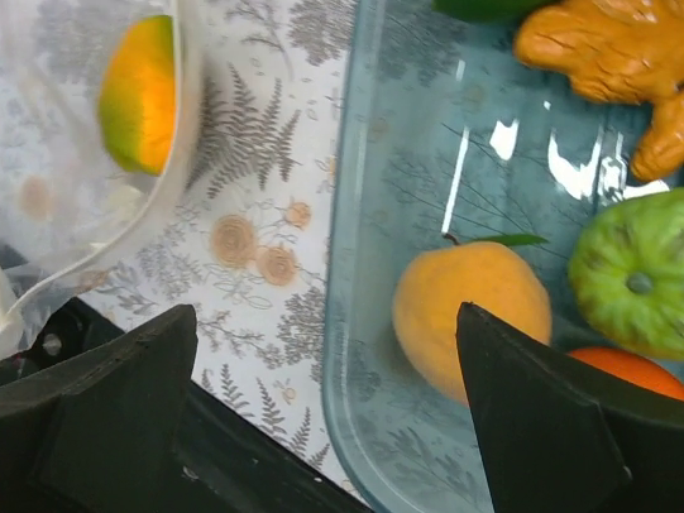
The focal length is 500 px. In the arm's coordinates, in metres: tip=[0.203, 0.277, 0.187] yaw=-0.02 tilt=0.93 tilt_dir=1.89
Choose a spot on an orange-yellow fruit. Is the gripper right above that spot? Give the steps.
Orange-yellow fruit: at (486, 273)
Spot straight below the gripper: (411, 290)
Offset right in the image ≈ 0.034 m
Offset up in the image ≈ 0.009 m
Image right, in the arm's axes = (cos(yaw), sin(yaw)) = (cos(-0.02), sin(-0.02)) = (1.000, -0.020)
Image up, in the arm's axes = (-sin(yaw), cos(yaw)) = (0.020, 1.000)
Move = offset right × image right + offset up × image up = 0.034 × (1.000, -0.020) + 0.009 × (0.020, 1.000) = (0.034, 0.008) m
Target = tip + move = (0.203, 0.277) + (0.034, 0.008) = (0.237, 0.285) m
Distance to move = √(0.034² + 0.008²) = 0.035 m
Lined up (within 0.02 m)? 0.035 ≥ 0.02, so no
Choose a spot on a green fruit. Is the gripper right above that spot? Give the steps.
Green fruit: at (651, 267)
Spot straight below the gripper: (411, 290)
Offset right in the image ≈ 0.099 m
Offset up in the image ≈ 0.014 m
Image right, in the arm's axes = (cos(yaw), sin(yaw)) = (cos(-0.02), sin(-0.02)) = (1.000, -0.020)
Image up, in the arm's axes = (-sin(yaw), cos(yaw)) = (0.020, 1.000)
Move = offset right × image right + offset up × image up = 0.099 × (1.000, -0.020) + 0.014 × (0.020, 1.000) = (0.099, 0.012) m
Target = tip + move = (0.203, 0.277) + (0.099, 0.012) = (0.302, 0.289) m
Distance to move = √(0.099² + 0.012²) = 0.100 m
Lined up (within 0.02 m)? 0.100 ≥ 0.02, so no
